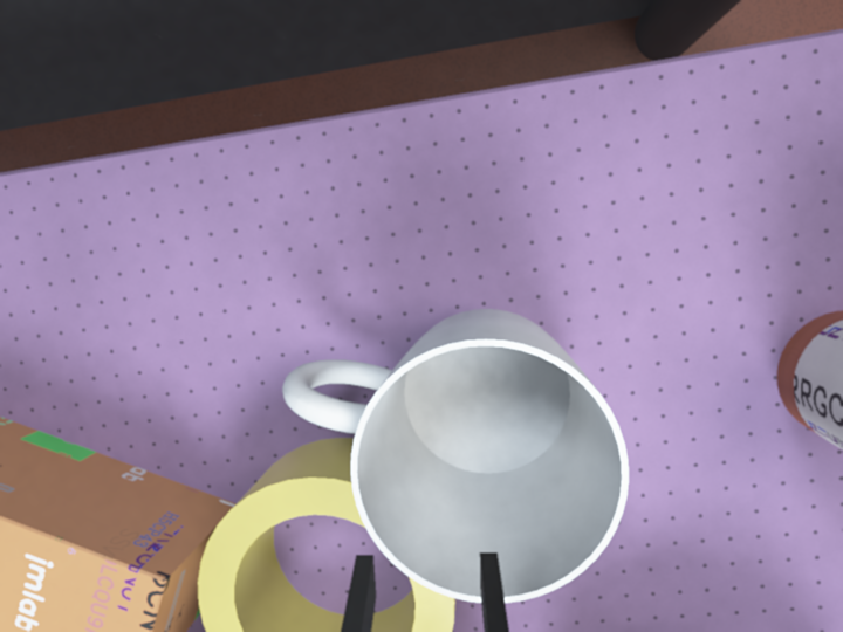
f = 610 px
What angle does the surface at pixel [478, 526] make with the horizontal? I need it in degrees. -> 88 deg
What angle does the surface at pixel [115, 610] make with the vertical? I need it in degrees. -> 90 deg
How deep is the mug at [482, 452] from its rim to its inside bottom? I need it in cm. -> 9.3cm
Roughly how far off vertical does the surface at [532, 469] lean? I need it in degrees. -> 3 deg
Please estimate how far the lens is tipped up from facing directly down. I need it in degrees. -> 10 deg
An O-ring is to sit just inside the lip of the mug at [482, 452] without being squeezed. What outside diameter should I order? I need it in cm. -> 8.0cm
